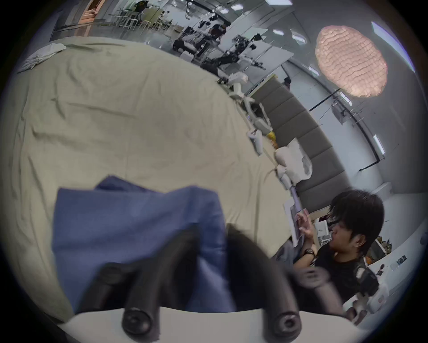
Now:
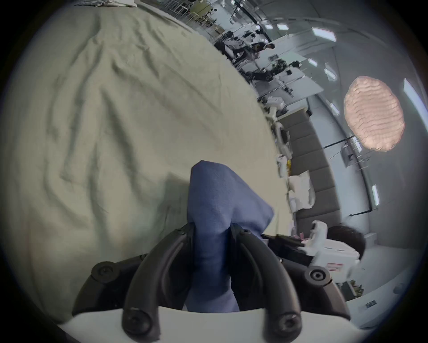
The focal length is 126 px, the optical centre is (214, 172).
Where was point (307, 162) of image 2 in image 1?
[292, 129]
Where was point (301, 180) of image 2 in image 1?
[290, 150]
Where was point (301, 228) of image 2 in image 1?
[306, 202]
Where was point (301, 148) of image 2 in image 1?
[282, 116]
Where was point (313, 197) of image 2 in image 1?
[310, 164]
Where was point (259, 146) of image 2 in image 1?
[209, 130]
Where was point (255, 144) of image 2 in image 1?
[202, 130]
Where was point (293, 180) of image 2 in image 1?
[280, 153]
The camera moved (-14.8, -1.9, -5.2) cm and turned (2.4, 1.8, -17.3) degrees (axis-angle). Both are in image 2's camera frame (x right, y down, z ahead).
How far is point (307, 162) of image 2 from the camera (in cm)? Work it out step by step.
Match in image 1: (292, 129)
Lens distortion: too large to triangulate
Depth by eye ≈ 82.7 cm
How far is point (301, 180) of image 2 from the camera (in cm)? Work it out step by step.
Match in image 1: (290, 150)
Lens distortion: too large to triangulate
Depth by eye ≈ 76.5 cm
